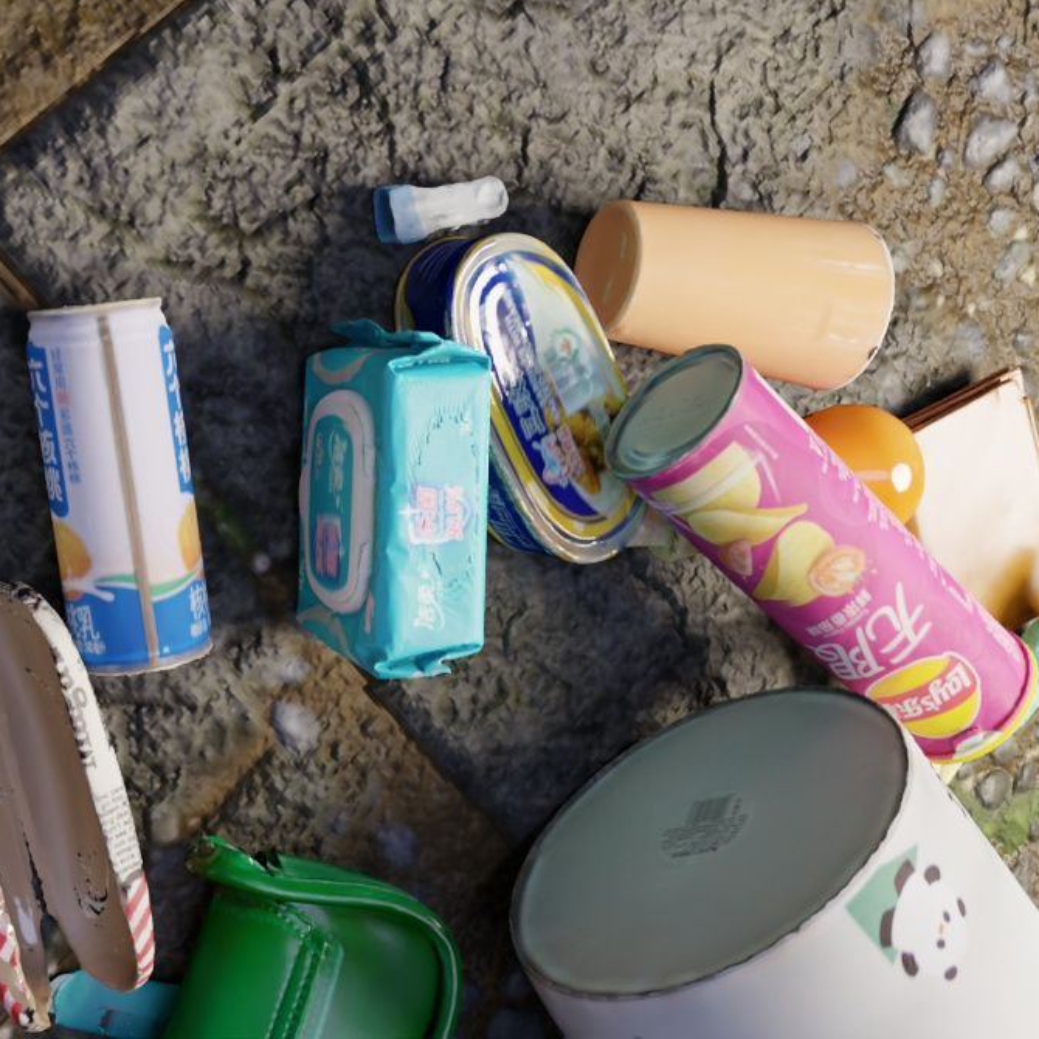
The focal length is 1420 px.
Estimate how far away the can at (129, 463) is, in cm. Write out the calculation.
Endpoints: (91, 305), (142, 673)
True span ≈ 13.8 cm
Apparent span = √((142 − 91)² + (673 − 305)²) = 372 px
Depth = focal length × true span ÷ apparent span = 1420 × 13.8 ÷ 372 = 52.7 cm
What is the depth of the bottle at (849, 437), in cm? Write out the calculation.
Endpoints: (646, 514), (925, 478)
True span ≈ 13.0 cm
Apparent span = √((925 − 646)² + (514 − 478)²) = 281 px
Depth = focal length × true span ÷ apparent span = 1420 × 13.0 ÷ 281 = 65.7 cm
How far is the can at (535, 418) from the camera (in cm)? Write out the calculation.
Endpoints: (450, 236), (602, 562)
True span ≈ 15.2 cm
Apparent span = √((602 − 450)² + (562 − 236)²) = 360 px
Depth = focal length × true span ÷ apparent span = 1420 × 15.2 ÷ 360 = 60.0 cm
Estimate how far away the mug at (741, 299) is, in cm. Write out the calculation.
Endpoints: (577, 247), (890, 321)
True span ≈ 14.2 cm
Apparent span = √((890 − 577)² + (321 − 247)²) = 322 px
Depth = focal length × true span ÷ apparent span = 1420 × 14.2 ÷ 322 = 62.6 cm
